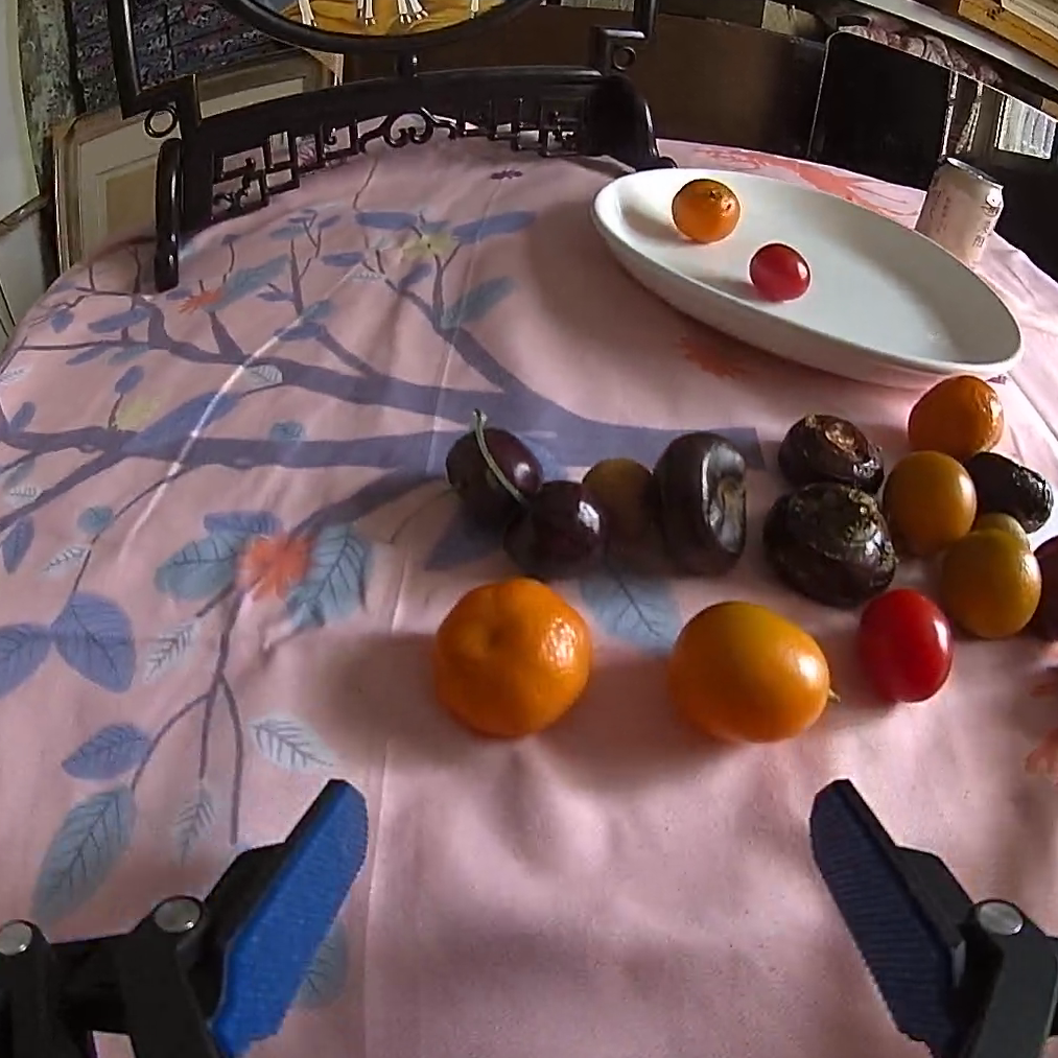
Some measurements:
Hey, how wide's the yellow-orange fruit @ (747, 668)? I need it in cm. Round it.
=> Somewhere near 4cm.
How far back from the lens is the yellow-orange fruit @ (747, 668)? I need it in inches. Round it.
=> 6in or so.
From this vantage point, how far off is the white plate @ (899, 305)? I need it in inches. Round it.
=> Its depth is about 13in.
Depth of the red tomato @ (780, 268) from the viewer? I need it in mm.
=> 279mm or so.
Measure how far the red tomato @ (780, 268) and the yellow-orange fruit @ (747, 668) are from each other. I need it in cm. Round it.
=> Around 24cm, point to point.
